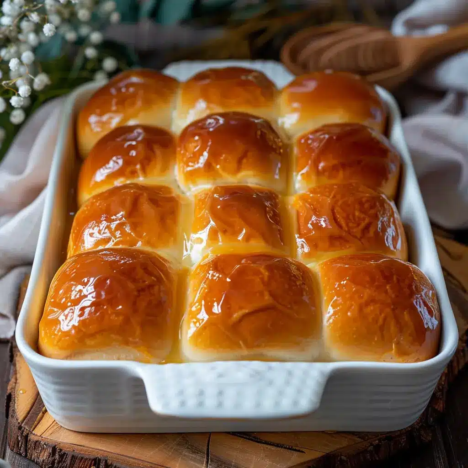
Along whichever side is longest, how long is the baking dish handle at (235, 389)? Answer in cm. -> 8.2
What's the grasp width for the dinner roll at (111, 307)? Answer in cm. -> 7.0
How wide does the batch of rolls measure? Answer in cm. -> 18.3
How wide is the glazed roll at (251, 310) from the gripper's point of view? Answer in cm. -> 6.7
Which is at a greater distance from the camera, the white ceramic baking dish or the batch of rolls? -> batch of rolls
